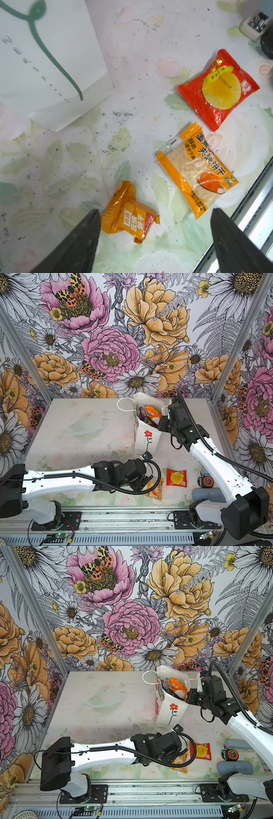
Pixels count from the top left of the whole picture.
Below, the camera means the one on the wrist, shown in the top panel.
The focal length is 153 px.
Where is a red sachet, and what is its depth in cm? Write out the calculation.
Location: (219, 91)
Endpoints: (194, 110), (241, 69)
Apparent size = √((241 − 194)² + (110 − 69)²) = 62 px
Actual size ≈ 9.8 cm
Depth = focal length × actual size / apparent size = 153 × 9.8 / 62 = 24.2 cm
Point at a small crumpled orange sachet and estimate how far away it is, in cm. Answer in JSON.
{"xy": [129, 216], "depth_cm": 19.7}
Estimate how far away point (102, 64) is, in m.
0.188
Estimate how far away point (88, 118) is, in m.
0.245
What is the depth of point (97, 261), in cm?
20.4
